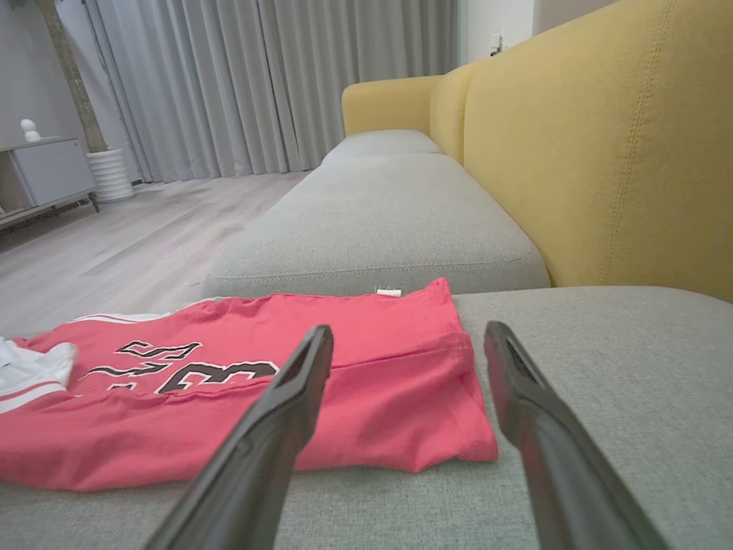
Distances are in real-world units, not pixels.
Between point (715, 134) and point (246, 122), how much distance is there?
11.824ft

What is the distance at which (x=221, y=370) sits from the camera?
0.912 feet

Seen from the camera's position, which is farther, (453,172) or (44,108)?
(44,108)

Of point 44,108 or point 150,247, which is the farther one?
point 44,108

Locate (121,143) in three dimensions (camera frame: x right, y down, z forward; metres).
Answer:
(-2.116, -1.137, 3.526)

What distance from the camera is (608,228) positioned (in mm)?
468

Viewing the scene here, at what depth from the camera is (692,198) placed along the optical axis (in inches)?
16.28

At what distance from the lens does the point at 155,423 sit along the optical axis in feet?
0.731

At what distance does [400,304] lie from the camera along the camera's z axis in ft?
1.211

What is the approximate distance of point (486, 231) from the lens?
604mm

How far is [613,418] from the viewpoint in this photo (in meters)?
0.201

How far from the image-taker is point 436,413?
8.17 inches

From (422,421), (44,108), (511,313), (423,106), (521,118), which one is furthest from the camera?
(44,108)

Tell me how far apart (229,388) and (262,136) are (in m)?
3.626

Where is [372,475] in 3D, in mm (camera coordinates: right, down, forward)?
(3, 103, 185)

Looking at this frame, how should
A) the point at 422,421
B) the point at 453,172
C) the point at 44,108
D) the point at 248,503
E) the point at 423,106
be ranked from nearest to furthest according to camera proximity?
the point at 248,503
the point at 422,421
the point at 453,172
the point at 423,106
the point at 44,108

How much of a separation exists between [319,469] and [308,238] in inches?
18.70

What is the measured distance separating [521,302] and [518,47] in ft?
2.747

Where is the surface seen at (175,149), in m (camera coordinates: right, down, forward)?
(-1.704, -1.119, 3.620)

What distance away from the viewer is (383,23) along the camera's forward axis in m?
3.129

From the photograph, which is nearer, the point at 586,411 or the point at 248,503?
the point at 248,503

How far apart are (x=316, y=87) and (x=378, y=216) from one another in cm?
307.5

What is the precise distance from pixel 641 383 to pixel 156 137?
13.564 feet
